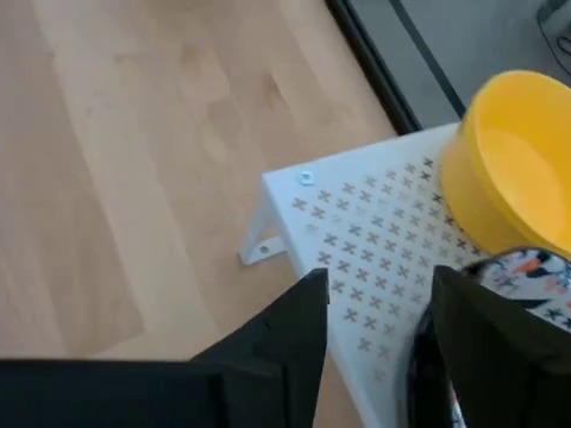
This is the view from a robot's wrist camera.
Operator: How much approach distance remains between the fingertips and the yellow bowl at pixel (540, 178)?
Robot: The yellow bowl at pixel (540, 178) is 16.4 centimeters ahead.
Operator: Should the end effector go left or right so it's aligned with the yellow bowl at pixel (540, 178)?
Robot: The answer is right.
